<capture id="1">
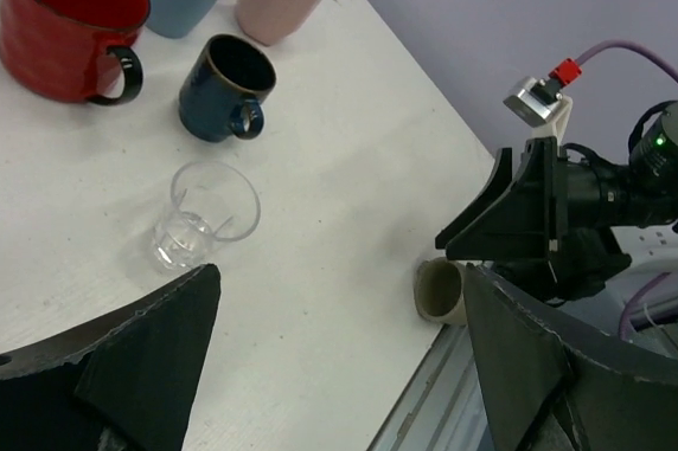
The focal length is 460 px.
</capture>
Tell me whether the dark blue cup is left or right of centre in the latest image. left
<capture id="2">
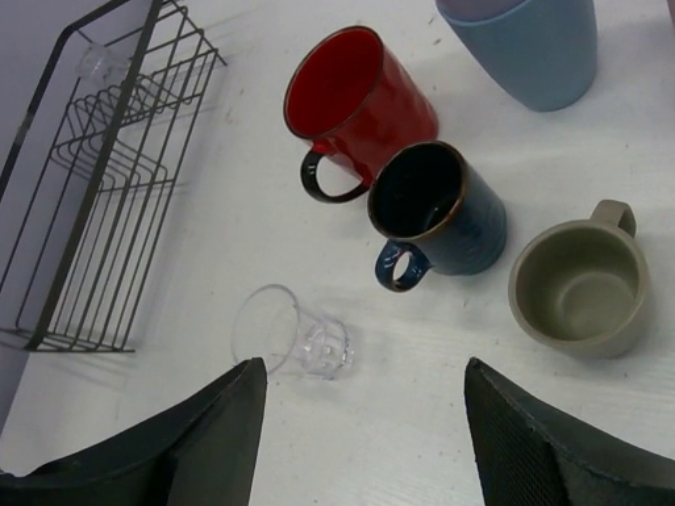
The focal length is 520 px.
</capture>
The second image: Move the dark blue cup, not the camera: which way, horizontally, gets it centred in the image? left
